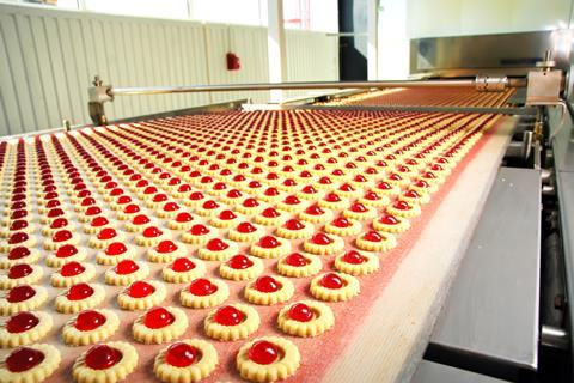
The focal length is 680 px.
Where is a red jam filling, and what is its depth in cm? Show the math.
Pixel: (24, 359)
Endpoints: (6, 364), (43, 354)
Span in the image = sqrt((43 - 6)^2 + (364 - 354)^2) = 38 px
True span ≈ 2.8 cm
Distance from the camera = focal length * true span / span in the image = 680 * 2.8 / 38 = 50.1 cm
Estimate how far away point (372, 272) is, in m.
0.55
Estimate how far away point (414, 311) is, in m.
0.52
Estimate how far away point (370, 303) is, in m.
0.53
